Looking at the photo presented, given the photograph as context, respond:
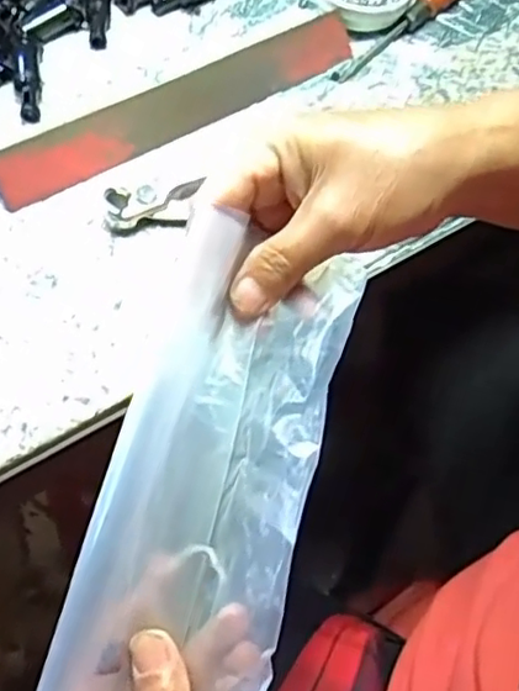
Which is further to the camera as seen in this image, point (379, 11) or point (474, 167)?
point (379, 11)

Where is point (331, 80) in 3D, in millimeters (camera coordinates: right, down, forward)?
(49, -184, 498)

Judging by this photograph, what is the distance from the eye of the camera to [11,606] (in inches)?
37.09

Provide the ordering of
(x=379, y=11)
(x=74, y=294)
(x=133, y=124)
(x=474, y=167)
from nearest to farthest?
(x=474, y=167) → (x=74, y=294) → (x=133, y=124) → (x=379, y=11)

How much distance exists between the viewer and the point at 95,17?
0.500 metres

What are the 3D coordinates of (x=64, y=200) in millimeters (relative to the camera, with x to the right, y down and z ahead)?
(-119, -88, 435)

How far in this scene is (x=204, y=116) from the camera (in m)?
0.476

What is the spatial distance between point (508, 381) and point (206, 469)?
0.377m

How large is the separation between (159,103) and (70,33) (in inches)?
4.60

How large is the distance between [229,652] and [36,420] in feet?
0.509

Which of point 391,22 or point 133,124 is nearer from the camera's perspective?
point 133,124

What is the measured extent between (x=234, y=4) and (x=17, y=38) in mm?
164

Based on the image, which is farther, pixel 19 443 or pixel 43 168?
pixel 43 168

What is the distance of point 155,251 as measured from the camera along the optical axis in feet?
1.389

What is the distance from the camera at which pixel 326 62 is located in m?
0.505

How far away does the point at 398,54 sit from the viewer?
0.514 meters

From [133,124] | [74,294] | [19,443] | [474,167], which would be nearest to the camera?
[474,167]

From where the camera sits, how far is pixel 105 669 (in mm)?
279

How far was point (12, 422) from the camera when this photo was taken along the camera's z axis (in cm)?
36.6

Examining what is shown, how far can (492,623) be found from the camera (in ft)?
1.225

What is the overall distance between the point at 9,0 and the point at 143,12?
96 millimetres

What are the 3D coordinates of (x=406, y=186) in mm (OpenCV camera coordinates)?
(56, -61, 280)

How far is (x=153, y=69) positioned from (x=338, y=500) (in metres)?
0.700
